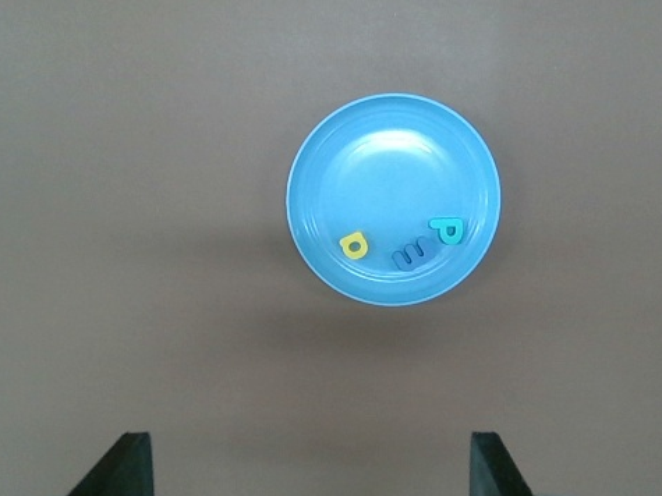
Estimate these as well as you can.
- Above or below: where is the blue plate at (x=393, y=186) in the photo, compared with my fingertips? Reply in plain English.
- In the photo, the blue plate at (x=393, y=186) is above the fingertips.
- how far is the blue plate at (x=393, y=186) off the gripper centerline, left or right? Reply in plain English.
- 5 centimetres to the right, roughly.
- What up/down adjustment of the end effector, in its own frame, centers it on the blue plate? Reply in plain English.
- Should be 8 centimetres up.
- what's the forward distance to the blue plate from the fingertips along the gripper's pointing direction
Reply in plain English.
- The blue plate is 36 centimetres ahead.
